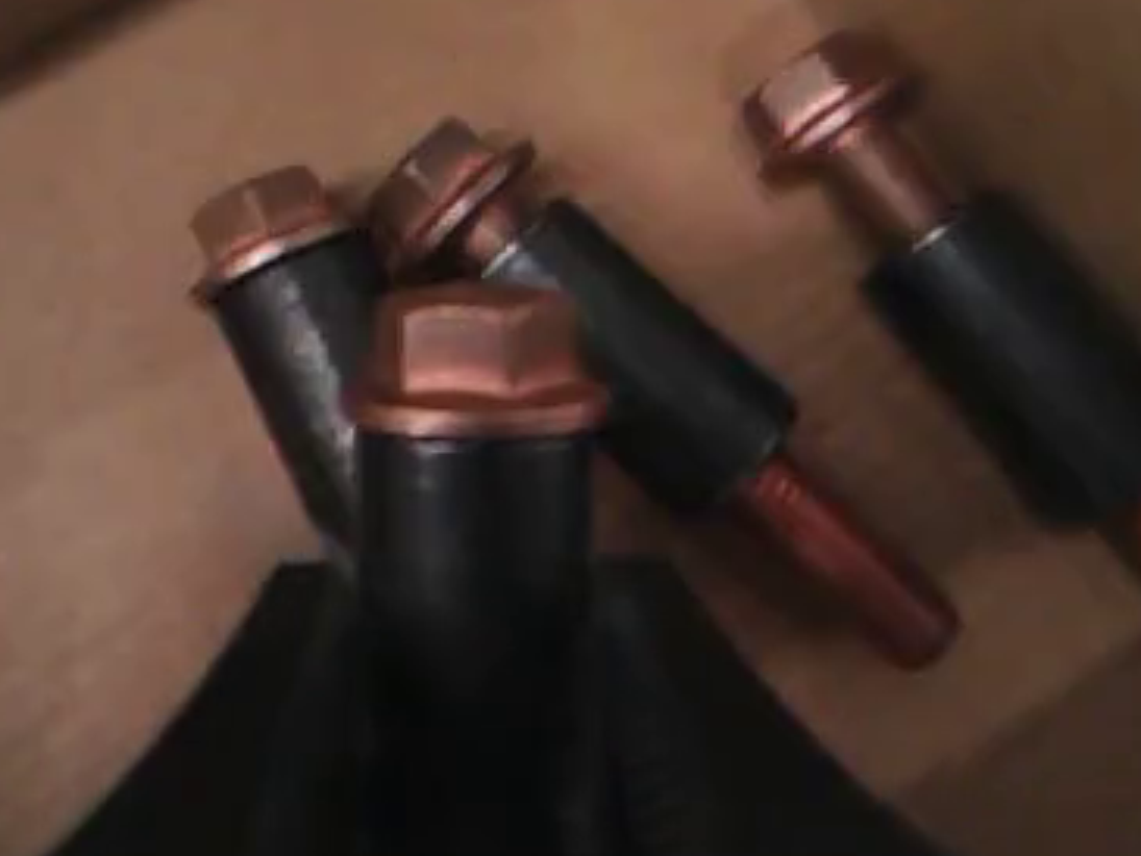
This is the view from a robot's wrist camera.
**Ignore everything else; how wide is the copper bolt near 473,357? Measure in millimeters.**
15 mm

